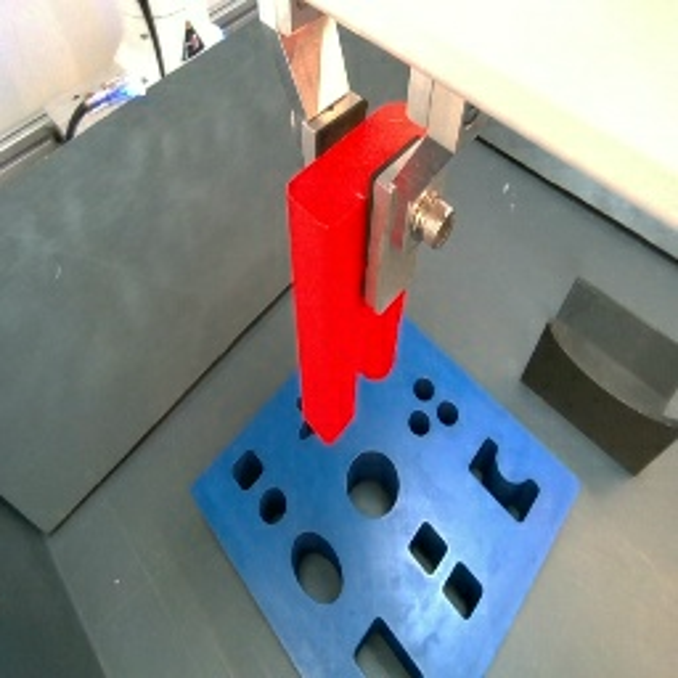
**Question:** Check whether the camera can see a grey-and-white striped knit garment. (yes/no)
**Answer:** no

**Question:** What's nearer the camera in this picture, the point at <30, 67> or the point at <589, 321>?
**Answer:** point at <589, 321>

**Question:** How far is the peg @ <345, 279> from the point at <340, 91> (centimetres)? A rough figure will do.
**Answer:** 5

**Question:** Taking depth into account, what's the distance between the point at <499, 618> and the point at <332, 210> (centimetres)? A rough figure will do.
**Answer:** 27

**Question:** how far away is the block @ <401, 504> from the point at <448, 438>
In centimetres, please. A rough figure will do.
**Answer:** 6

